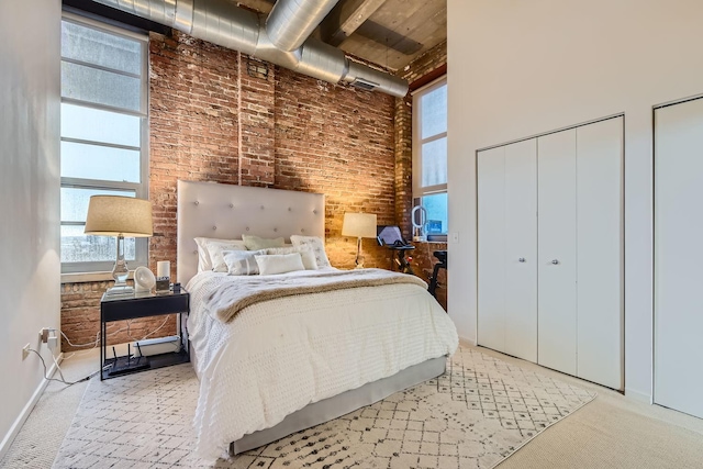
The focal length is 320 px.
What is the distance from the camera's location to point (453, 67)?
142 inches

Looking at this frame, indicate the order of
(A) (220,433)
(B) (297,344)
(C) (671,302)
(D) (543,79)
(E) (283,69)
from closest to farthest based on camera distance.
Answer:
(A) (220,433) < (B) (297,344) < (C) (671,302) < (D) (543,79) < (E) (283,69)

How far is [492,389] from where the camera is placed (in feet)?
7.84

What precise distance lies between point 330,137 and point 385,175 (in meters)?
1.14

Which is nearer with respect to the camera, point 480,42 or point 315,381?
point 315,381

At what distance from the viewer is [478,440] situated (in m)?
1.78

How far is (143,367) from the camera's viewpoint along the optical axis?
8.77ft

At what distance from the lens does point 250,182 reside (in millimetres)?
3990

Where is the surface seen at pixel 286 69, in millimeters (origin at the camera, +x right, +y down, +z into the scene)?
(-874, -2203, 4328)

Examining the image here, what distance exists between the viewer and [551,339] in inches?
109

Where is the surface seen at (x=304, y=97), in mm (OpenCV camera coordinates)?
(-645, -1897, 4473)

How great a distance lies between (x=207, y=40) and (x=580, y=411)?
4.46 metres

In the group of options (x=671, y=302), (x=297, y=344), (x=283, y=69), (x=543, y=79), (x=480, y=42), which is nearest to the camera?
(x=297, y=344)

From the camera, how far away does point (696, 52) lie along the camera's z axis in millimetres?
2051

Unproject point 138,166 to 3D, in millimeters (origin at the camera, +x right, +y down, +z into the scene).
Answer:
(-2300, -737, 3504)

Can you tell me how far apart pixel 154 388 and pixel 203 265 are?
4.06ft

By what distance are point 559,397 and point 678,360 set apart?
76 cm

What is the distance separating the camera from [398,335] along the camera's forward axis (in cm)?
227

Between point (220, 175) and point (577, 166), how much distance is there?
3.60m

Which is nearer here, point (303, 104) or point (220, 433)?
point (220, 433)

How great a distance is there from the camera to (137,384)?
2.43 meters

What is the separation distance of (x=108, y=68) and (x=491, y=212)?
4215 millimetres
